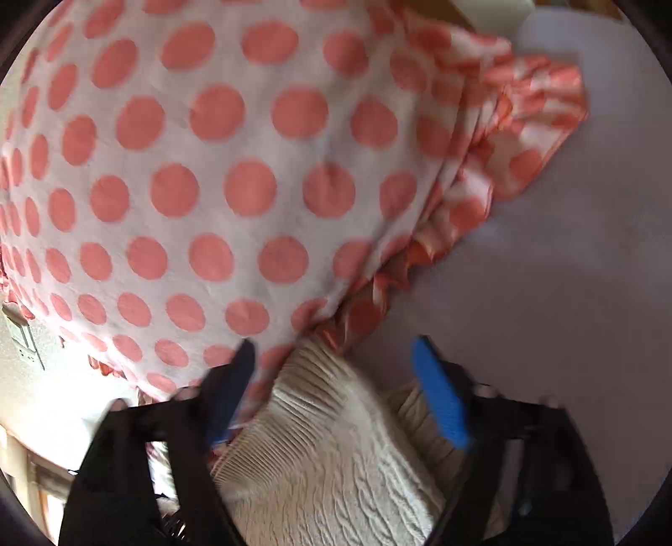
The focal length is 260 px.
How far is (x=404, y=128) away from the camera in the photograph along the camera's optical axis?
0.392 ft

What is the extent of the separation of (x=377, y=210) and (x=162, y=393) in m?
0.231

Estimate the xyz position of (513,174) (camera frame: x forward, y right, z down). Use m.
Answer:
(0.121, 0.108, -0.060)

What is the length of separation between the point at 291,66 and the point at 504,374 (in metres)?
0.181

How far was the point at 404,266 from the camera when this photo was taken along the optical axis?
168mm

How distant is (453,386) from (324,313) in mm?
111

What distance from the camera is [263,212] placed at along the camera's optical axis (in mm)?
123

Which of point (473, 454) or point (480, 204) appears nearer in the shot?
point (473, 454)

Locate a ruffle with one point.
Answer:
(467, 214)

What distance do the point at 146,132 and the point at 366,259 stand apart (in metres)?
0.143

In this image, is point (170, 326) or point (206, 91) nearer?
point (206, 91)

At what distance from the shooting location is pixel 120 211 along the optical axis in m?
0.100

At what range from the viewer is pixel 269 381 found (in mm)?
191

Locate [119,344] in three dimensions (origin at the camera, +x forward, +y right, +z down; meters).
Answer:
(0.144, -0.168, 0.055)

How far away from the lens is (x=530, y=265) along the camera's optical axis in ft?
0.350

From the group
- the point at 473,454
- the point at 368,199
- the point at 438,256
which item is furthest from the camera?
the point at 438,256

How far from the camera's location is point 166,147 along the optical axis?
0.094m

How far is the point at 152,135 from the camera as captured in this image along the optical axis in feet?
0.289
